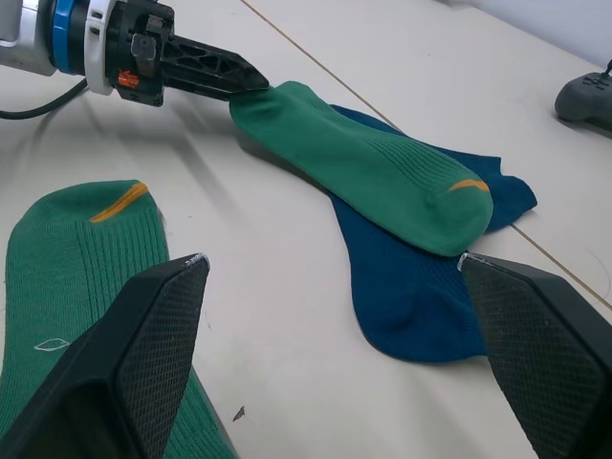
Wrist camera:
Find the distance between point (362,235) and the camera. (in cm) approximately 25.2 cm
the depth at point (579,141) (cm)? approximately 39.1 cm
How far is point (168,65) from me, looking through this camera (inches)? approximately 10.2 in
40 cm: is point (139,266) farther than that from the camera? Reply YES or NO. NO
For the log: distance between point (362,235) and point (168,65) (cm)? approximately 17.8 cm
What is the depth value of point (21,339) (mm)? approximately 176 mm
